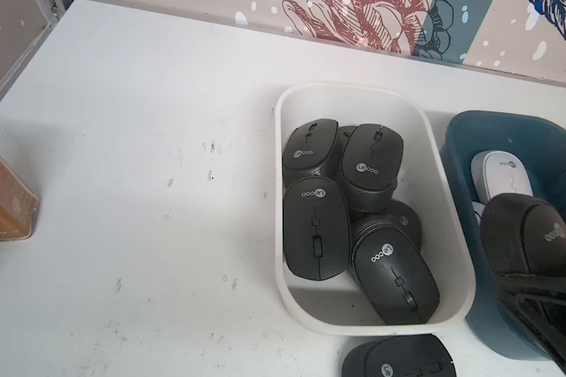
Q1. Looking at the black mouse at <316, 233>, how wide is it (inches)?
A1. Close to 2.2 inches.

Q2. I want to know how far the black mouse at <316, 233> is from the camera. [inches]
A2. I'd say 10.7 inches.

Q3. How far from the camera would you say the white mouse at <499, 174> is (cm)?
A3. Its depth is about 37.3 centimeters.

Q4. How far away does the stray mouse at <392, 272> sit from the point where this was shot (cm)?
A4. 27.7 centimeters.

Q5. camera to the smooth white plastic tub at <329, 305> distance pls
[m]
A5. Depth: 0.303 meters.

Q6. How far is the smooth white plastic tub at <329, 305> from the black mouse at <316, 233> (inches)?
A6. Roughly 2.8 inches.

